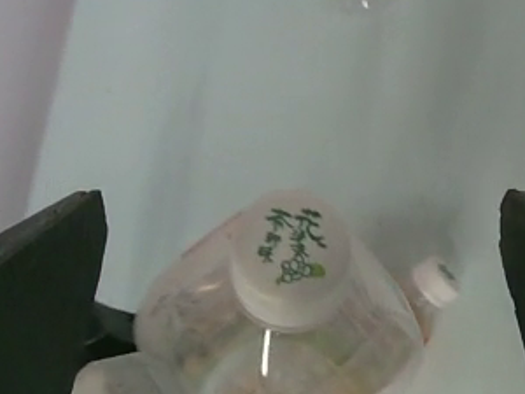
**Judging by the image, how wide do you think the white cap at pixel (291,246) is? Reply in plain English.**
29 mm, roughly.

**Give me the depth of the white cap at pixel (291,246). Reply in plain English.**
Looks like 167 mm.

